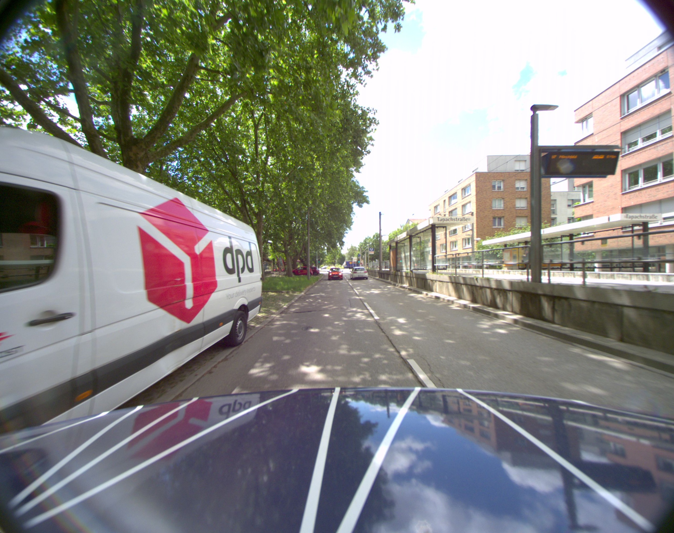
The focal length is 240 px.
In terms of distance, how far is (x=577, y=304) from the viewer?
451 centimetres

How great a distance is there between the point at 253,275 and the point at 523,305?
663cm

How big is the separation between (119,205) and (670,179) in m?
27.1

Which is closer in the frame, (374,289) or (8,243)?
(8,243)

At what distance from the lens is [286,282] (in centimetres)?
1836

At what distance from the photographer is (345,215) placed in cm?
2710

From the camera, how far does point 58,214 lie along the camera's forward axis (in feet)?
5.66

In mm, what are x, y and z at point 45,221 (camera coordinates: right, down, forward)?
(-2031, -330, 1639)

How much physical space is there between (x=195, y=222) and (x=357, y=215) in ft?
165

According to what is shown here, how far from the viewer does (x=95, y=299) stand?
192 cm

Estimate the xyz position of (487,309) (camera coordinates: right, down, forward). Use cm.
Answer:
(460, 124, 730)

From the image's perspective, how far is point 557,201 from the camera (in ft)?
119

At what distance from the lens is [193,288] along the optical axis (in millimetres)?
3226

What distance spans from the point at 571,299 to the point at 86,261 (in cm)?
720

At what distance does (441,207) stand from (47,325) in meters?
52.4

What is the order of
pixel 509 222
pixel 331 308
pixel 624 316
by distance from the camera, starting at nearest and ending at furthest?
pixel 624 316
pixel 331 308
pixel 509 222

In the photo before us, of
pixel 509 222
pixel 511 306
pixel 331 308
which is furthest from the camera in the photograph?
pixel 509 222

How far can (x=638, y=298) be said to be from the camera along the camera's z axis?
418 centimetres

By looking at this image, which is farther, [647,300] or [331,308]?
[331,308]

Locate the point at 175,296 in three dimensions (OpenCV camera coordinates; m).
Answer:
(-1.98, 0.33, 2.87)

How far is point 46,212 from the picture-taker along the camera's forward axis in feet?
5.44

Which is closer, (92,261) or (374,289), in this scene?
(92,261)

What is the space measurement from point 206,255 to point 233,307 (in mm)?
1184
